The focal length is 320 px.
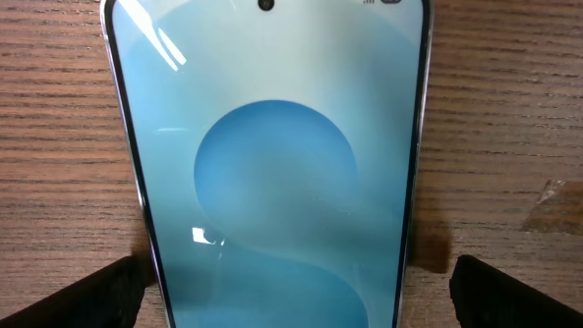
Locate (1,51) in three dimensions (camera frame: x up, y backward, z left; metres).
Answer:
(0.027, -0.076, 0.069)

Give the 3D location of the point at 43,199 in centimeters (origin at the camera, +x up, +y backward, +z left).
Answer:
(-1.0, -9.0, 6.9)

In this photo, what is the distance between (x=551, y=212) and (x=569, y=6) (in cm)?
5.7

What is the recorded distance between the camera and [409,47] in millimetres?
72

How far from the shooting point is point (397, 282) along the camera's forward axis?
0.10 metres

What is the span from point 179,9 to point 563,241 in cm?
12.6

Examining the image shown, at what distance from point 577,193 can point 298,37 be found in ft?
0.30

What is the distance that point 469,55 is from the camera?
77mm

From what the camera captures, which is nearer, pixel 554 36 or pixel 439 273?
pixel 554 36

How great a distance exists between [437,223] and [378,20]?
2.36 inches

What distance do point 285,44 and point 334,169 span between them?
32mm

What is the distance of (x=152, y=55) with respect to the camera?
71 mm

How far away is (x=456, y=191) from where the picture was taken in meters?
0.09

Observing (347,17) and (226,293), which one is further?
(226,293)

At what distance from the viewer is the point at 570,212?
9.3 cm

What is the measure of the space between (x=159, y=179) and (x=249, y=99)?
3.1 cm

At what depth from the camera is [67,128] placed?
0.271 feet

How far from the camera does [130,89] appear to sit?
0.243 ft

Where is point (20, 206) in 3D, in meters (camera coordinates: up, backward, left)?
(-0.012, -0.090, 0.076)

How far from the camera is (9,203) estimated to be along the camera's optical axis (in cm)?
9.0
